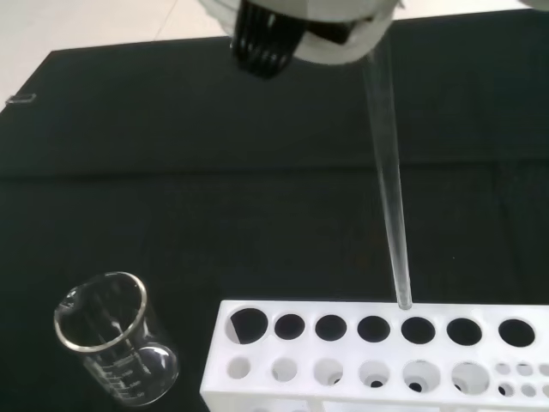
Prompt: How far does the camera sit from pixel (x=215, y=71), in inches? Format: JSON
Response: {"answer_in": 31.3}

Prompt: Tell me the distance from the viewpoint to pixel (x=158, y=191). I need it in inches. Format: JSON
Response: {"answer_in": 24.4}

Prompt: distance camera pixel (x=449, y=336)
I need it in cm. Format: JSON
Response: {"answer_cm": 34.5}

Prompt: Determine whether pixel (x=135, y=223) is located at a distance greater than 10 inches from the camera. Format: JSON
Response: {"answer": true}

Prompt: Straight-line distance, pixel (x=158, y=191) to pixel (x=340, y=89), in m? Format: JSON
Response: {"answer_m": 0.282}

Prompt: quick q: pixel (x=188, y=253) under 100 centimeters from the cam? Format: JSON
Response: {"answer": true}

